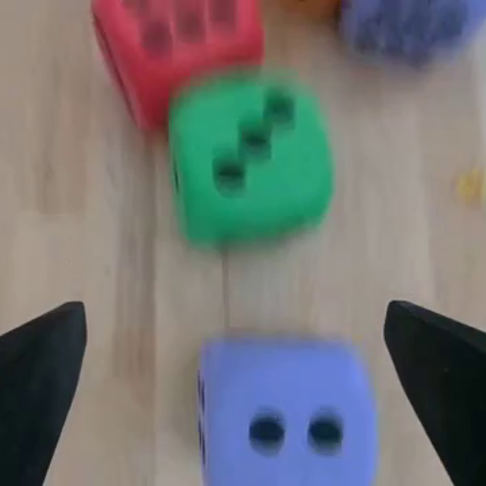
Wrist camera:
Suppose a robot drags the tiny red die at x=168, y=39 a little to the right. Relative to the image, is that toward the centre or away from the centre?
Toward the centre
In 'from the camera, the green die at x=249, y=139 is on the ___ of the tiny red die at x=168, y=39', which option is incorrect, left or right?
Left
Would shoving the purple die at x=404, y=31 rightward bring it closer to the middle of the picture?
No
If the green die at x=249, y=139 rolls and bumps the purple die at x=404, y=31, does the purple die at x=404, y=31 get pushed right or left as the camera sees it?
Right
